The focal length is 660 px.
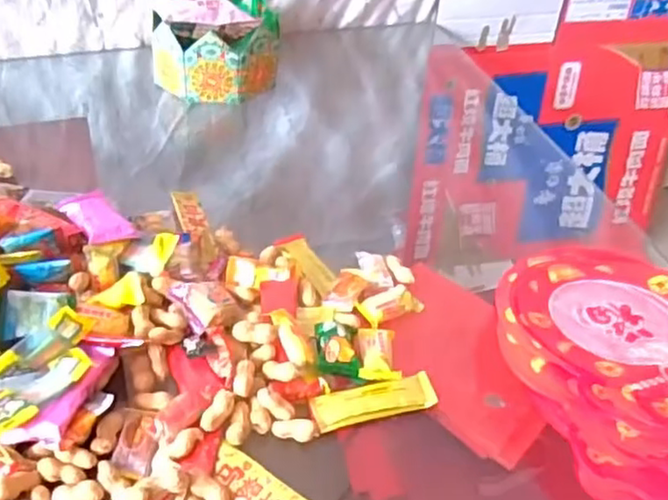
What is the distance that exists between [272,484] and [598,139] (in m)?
1.05

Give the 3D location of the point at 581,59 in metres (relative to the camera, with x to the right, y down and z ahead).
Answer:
(0.421, -0.326, 1.187)

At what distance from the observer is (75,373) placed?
1.562 ft

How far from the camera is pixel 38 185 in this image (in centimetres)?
100.8

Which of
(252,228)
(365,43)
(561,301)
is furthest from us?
(252,228)

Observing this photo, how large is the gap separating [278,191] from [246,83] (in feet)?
1.19

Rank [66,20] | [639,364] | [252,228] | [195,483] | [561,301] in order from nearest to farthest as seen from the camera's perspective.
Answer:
[195,483] < [639,364] < [561,301] < [66,20] < [252,228]

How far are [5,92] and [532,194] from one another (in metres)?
0.95

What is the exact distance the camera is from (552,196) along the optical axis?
132.7cm

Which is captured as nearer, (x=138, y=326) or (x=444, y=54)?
(x=138, y=326)

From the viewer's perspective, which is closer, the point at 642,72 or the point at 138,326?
the point at 138,326

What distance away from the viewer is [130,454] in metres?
0.47

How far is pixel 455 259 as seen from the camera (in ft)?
4.43

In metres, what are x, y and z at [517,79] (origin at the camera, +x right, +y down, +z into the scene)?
(0.311, -0.292, 1.171)

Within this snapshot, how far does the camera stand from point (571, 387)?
0.52 meters

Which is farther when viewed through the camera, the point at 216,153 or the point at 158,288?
the point at 216,153

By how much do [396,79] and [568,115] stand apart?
0.34 m

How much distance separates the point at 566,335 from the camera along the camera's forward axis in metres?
0.56

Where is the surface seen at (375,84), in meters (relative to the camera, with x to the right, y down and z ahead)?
(0.067, -0.276, 1.117)

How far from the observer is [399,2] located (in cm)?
103.3

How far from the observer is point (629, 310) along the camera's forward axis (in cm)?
59.0

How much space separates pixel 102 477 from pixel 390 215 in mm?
929

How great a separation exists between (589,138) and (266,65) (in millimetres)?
715
